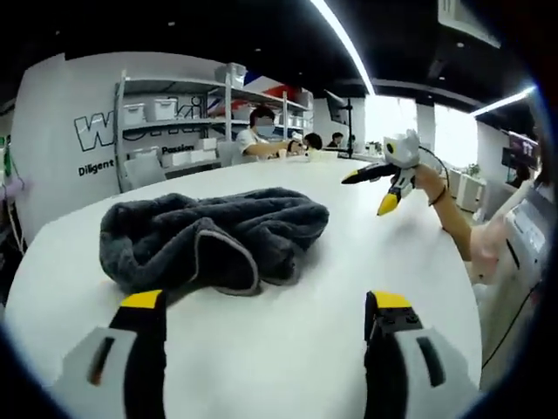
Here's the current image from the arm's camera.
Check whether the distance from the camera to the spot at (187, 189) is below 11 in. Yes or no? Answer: no
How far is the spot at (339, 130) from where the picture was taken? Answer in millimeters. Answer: approx. 4682 mm
